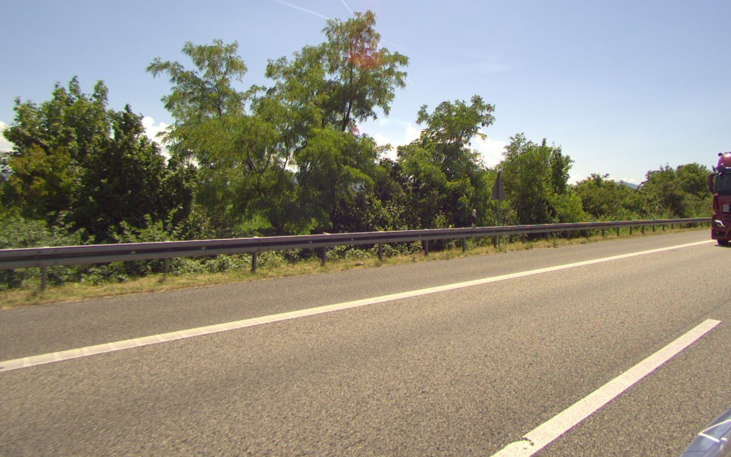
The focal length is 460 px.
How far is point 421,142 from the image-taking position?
2103cm

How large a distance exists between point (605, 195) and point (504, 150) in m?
12.9

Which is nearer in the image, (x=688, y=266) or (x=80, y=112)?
(x=688, y=266)

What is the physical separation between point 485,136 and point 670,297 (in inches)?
638

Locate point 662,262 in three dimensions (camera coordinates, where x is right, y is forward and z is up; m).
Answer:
(7.86, 12.57, -0.86)

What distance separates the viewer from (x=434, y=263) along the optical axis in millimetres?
11886

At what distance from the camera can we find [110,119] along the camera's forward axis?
43.9 ft

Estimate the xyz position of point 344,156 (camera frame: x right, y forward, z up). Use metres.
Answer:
(-0.80, 17.00, 2.59)

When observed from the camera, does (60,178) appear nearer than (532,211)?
Yes

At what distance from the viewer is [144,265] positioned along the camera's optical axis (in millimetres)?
10506

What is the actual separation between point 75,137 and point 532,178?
2003cm

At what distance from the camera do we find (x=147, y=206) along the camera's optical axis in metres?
11.7

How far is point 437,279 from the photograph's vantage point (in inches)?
366

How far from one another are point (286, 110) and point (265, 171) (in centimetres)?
274

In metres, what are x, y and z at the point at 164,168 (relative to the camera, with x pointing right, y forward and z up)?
(-5.49, 12.23, 1.58)

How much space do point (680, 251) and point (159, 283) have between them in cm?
1635

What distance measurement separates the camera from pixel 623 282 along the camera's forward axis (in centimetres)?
918

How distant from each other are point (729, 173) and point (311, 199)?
18.5 meters

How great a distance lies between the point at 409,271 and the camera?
10414 millimetres

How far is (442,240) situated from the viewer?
17.3 m

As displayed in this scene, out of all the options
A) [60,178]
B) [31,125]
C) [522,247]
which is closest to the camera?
[60,178]

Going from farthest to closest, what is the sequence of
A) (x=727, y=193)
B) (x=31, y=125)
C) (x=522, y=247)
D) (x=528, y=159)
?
(x=528, y=159)
(x=727, y=193)
(x=522, y=247)
(x=31, y=125)
